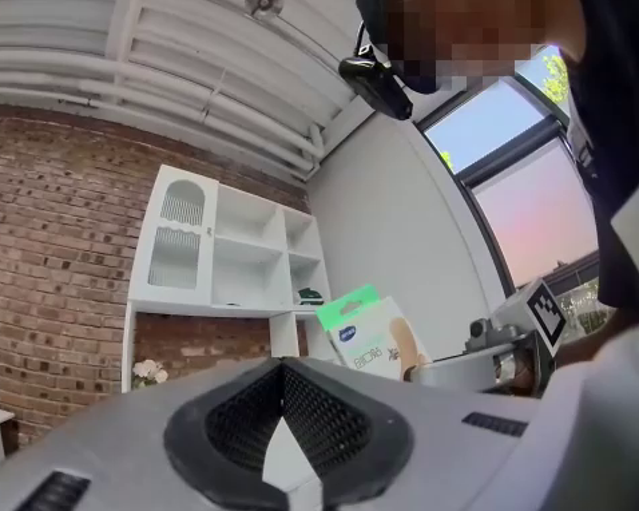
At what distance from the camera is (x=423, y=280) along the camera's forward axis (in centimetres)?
115.6

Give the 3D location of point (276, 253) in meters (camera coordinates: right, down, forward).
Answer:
(-0.243, -0.011, 1.115)

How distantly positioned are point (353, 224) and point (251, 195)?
819 millimetres

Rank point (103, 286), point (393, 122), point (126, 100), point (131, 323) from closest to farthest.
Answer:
point (131, 323) → point (103, 286) → point (126, 100) → point (393, 122)

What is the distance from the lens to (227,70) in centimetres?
112.5

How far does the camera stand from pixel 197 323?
0.89m

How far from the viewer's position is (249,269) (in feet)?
3.82

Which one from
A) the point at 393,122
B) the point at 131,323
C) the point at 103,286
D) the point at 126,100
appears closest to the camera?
the point at 131,323

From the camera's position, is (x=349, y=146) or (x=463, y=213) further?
(x=349, y=146)

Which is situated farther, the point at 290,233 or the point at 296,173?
the point at 296,173

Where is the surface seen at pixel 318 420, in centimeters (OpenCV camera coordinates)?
(0.2, 7.0, 7.2)

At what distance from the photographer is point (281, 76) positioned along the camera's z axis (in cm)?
130.5

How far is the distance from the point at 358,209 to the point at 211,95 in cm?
133.4

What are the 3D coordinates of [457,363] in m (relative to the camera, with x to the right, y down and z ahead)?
(0.115, 0.086, 0.143)

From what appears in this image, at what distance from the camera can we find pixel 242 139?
1.35m

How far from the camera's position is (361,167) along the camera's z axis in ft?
5.38

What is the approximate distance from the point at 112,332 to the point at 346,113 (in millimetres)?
2300

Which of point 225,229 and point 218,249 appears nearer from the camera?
point 218,249

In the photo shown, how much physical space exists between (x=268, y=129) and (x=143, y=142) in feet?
3.06

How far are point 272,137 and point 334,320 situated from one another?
1.76 metres

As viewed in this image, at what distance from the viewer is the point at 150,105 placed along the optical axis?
0.86 meters

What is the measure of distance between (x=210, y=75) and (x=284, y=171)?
1.07 m

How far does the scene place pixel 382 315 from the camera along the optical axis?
0.18 m
